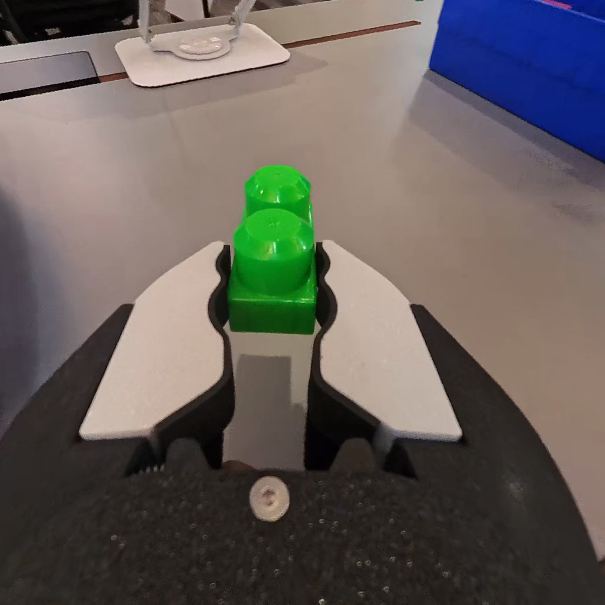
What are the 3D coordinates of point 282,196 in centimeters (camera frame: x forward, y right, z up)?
(12.1, -0.8, 4.1)

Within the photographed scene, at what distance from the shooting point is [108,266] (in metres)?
0.234

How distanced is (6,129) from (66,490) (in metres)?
0.440

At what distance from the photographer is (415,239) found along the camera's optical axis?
0.273 metres

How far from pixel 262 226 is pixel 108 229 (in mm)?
212

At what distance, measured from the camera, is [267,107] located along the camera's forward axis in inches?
14.49

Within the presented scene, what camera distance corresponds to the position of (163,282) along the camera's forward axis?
3.86 inches

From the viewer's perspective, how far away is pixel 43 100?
1.134 ft

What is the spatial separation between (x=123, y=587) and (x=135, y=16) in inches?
71.79

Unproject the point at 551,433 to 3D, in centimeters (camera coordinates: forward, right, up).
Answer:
(20.4, 13.6, -6.9)

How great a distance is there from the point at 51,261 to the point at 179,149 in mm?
164

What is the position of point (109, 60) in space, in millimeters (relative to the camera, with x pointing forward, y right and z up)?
(408, -272, 344)

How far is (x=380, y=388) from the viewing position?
0.074 metres

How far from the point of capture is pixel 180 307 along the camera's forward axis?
0.295 ft

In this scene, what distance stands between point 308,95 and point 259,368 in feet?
1.156

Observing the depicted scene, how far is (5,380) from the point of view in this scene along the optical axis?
0.614ft

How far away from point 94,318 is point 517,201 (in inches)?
14.24

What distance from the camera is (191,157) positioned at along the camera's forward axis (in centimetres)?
30.8
